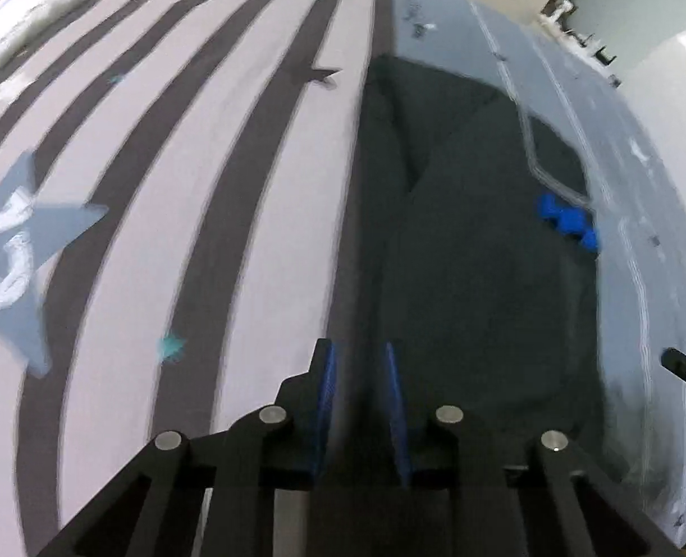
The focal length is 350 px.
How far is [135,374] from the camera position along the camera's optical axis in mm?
185

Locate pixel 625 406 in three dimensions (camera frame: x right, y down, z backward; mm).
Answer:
(330, 161, -287)

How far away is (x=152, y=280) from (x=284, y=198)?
0.12m

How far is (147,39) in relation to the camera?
0.31m

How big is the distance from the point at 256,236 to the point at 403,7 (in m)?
0.59

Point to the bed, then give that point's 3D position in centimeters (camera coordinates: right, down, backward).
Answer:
(147,198), at (-15.2, -5.9, -23.2)

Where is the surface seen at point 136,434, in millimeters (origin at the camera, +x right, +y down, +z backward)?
(-129, 98, -171)

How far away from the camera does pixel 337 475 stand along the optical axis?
19.6 centimetres

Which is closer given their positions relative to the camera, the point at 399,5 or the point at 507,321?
the point at 507,321

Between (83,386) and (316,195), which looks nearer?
(83,386)

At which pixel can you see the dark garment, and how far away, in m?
(484, 282), 0.259 m

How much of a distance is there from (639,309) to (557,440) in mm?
474

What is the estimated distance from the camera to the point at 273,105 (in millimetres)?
305

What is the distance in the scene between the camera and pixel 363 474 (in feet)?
0.66

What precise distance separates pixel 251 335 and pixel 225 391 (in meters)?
0.04

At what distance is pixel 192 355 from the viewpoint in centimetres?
20.1

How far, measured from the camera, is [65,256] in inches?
7.64

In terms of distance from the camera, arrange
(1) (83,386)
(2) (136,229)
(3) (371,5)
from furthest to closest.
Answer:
1. (3) (371,5)
2. (2) (136,229)
3. (1) (83,386)

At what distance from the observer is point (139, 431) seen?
0.17m
